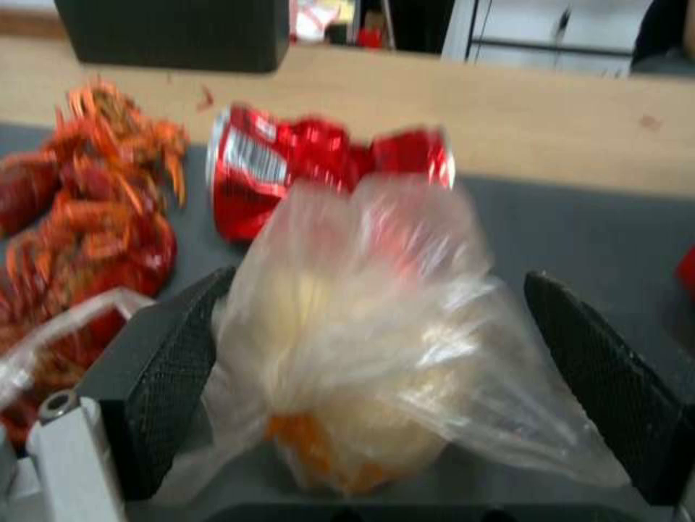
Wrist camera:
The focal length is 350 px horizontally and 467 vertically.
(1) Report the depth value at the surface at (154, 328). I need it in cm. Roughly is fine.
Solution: About 9 cm.
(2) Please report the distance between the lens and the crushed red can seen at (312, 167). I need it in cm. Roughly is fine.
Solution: About 19 cm.
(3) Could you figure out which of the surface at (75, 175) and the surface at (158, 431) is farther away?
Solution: The surface at (75, 175).
